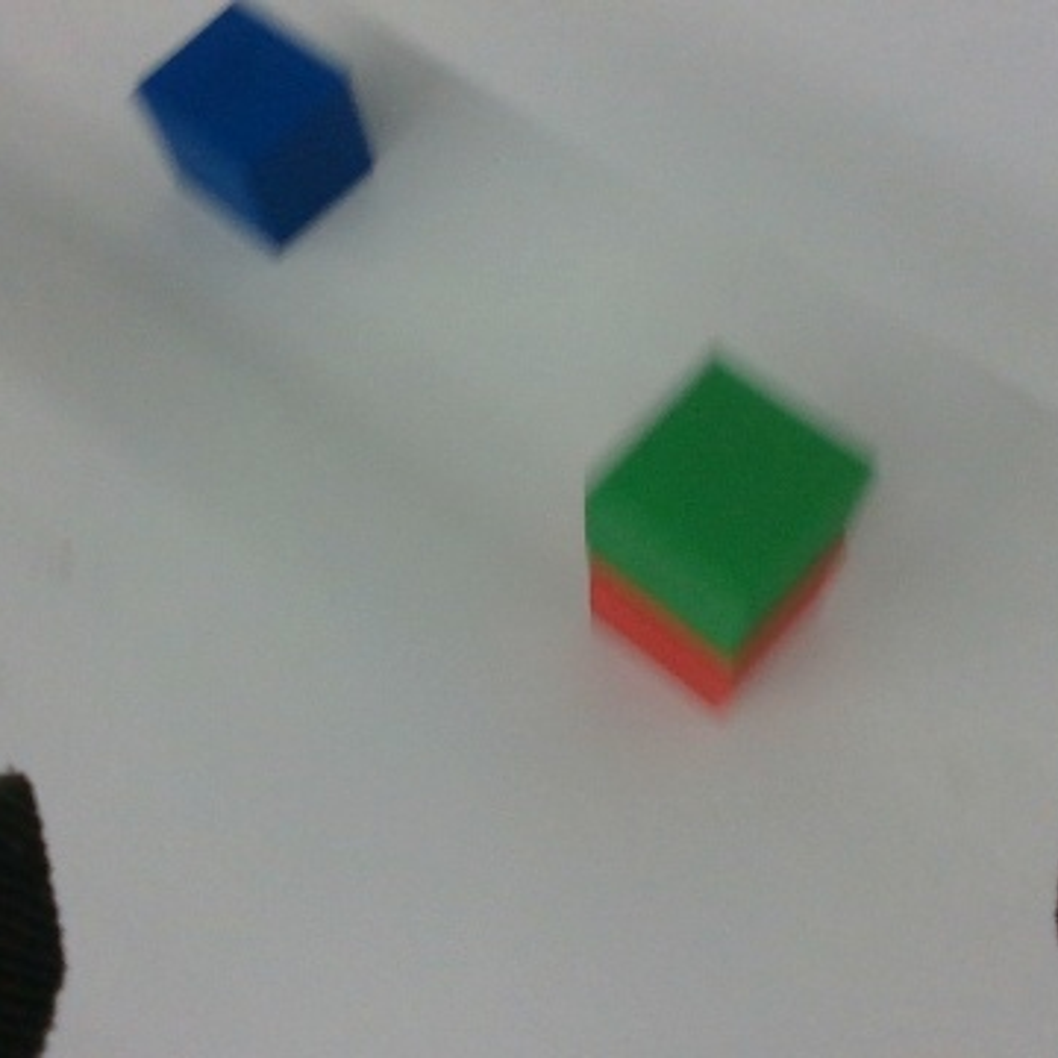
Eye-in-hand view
(1) The green cube located at (727, 498) stays put; if you carried the blue cube located at (251, 104) there, would you move it right or left across the image?
Solution: right
(2) With fingers that open to 0.9 inches, is the green cube located at (727, 498) too wide for the gripper to close around it? Yes or no?
Solution: yes
(3) In image coordinates, must the green cube located at (727, 498) move up or down to reach the blue cube located at (251, 104)?
Solution: up
